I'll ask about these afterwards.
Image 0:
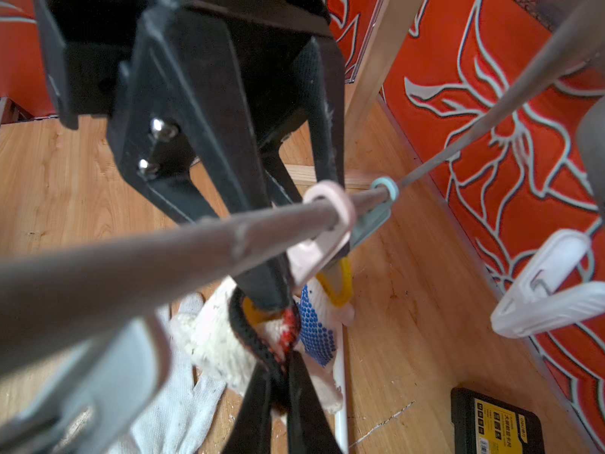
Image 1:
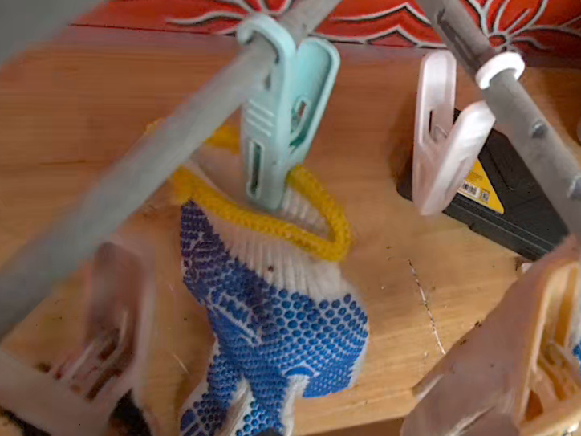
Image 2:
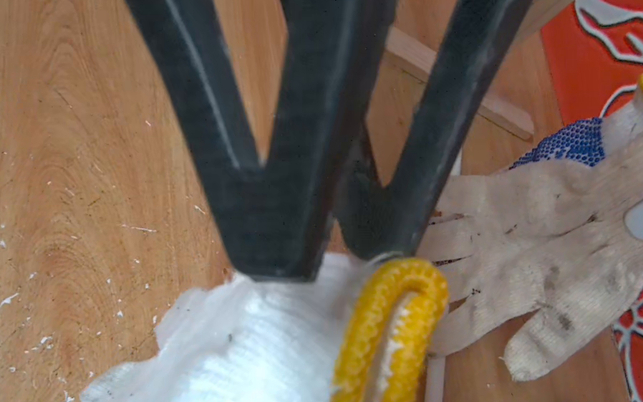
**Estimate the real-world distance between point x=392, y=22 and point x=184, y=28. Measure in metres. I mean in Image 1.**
around 0.177 metres

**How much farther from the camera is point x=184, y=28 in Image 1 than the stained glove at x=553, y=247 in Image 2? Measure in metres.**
0.188 metres

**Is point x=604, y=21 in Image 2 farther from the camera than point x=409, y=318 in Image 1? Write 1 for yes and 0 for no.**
1

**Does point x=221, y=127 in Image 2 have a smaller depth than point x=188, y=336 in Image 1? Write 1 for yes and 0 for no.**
1

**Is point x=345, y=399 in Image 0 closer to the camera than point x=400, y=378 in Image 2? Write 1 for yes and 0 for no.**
0

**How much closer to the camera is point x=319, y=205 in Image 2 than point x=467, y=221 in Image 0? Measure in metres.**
0.390 metres

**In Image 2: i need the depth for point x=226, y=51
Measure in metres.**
around 0.084 metres

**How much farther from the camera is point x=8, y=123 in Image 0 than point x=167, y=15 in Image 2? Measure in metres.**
0.321 metres

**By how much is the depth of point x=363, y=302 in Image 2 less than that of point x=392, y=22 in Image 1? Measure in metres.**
0.408 metres

